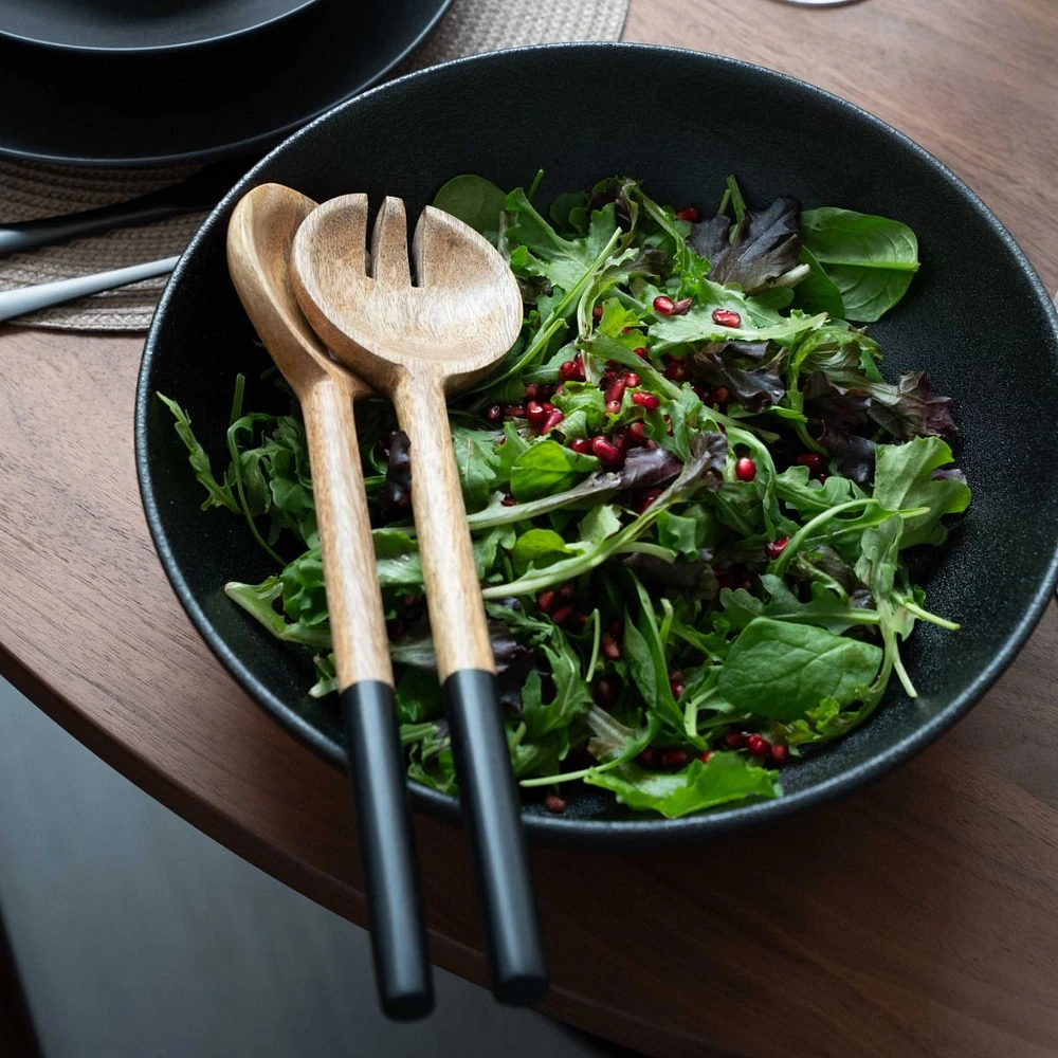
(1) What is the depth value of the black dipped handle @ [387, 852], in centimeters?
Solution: 51.4
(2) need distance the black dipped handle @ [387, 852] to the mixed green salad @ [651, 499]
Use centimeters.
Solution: 18.9
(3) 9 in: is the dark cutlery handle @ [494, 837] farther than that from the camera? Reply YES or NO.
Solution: YES
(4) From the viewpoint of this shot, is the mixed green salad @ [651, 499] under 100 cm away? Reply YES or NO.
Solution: YES
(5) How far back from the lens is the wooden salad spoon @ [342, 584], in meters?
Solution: 0.580
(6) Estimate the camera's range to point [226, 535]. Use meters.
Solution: 0.661
